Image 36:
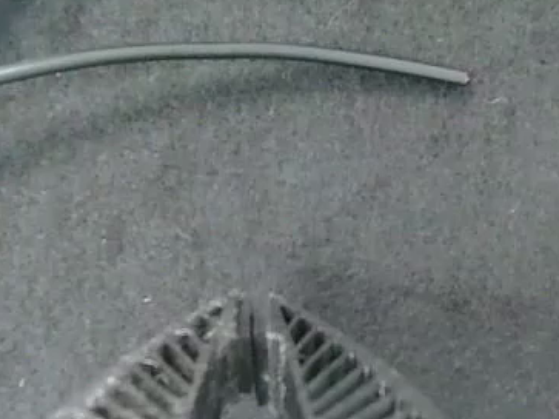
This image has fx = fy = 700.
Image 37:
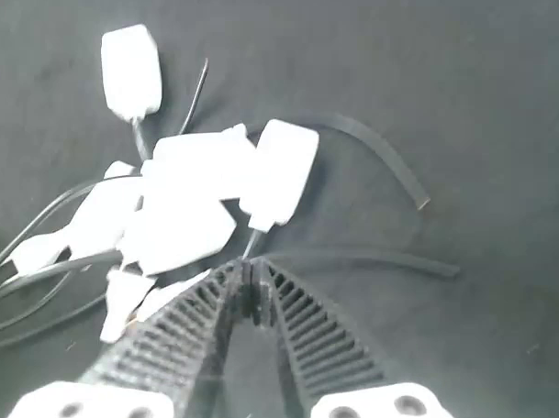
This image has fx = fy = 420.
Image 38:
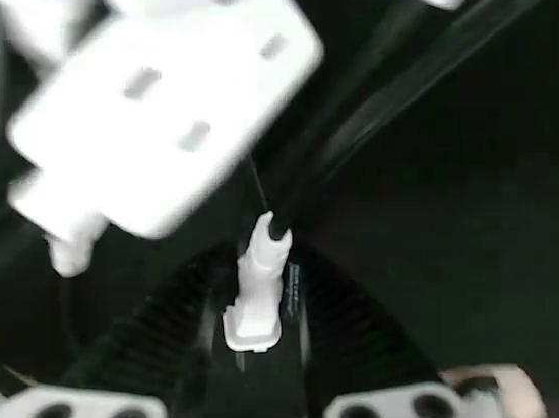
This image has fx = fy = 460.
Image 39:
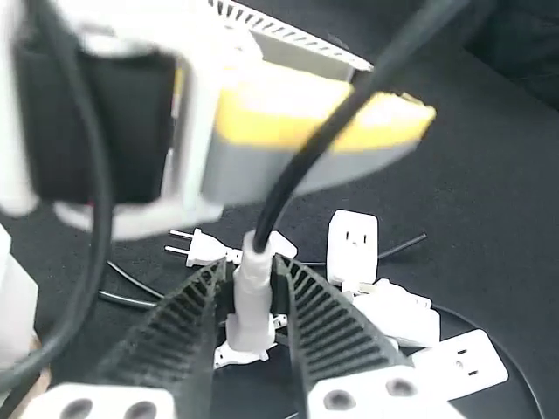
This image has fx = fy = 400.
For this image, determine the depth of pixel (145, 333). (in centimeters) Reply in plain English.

Maybe 9.2 cm.

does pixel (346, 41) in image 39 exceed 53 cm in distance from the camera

No.

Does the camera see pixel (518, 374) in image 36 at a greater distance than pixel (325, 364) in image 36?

Yes.

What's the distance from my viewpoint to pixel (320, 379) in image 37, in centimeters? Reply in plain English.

Roughly 8.3 cm.

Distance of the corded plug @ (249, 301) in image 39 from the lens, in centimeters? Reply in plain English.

About 12.1 cm.

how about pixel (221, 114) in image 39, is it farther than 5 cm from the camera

Yes.

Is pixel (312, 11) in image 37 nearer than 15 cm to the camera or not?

No.

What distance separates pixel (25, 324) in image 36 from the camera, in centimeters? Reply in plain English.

It's roughly 14.0 cm from the lens.

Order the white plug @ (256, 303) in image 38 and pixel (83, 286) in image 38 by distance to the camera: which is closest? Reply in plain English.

The white plug @ (256, 303) in image 38, it seems.

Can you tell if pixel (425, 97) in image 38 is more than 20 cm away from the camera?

No.

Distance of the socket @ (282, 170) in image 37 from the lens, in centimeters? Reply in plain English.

About 22.0 cm.

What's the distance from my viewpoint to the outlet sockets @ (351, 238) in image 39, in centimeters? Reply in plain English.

That's 25.8 cm.

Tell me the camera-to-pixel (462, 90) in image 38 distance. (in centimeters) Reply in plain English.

About 11.2 cm from the camera.

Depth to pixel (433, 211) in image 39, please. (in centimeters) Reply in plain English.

31.1 cm or so.

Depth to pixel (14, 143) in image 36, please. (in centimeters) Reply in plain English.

14.4 cm or so.

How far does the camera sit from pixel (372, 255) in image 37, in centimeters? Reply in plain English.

About 22.3 cm.

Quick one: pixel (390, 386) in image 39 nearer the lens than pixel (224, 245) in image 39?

Yes.

